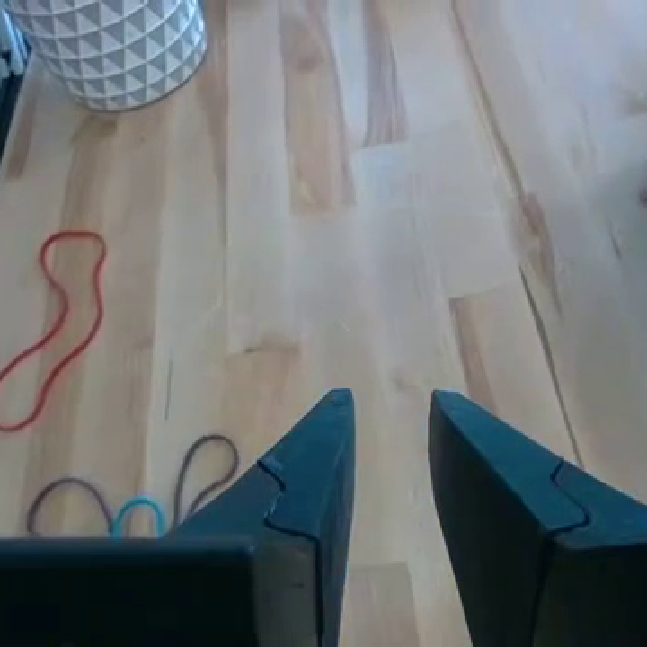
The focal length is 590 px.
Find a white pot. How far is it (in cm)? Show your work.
Pixel: (119, 47)
Edges: (35, 55), (203, 55)
Size in pixels = 203 - 35 = 168 px
Actual size ~ 12.3 cm
Depth = focal length * actual size / size in pixels = 590 * 12.3 / 168 = 43.2 cm
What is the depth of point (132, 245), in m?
0.394
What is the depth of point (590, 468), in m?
0.279
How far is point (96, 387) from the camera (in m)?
0.345
